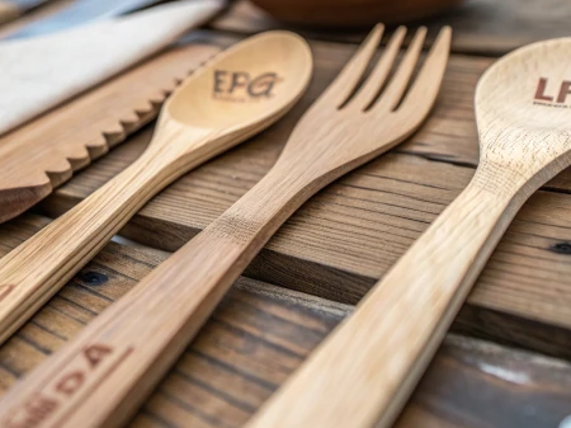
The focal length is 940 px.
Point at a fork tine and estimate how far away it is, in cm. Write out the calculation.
Location: (428, 78)
Edge pixels: (410, 116), (451, 28)
Size in the image = sqrt((451 - 410)**2 + (116 - 28)**2) = 97 px
Actual size ~ 2.7 cm
Depth = focal length * actual size / size in the image = 940 * 2.7 / 97 = 26.2 cm
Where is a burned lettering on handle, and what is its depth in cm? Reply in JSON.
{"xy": [64, 391], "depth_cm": 17.0}
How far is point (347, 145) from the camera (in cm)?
23.7
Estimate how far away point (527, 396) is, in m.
0.177
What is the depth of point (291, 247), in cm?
21.2
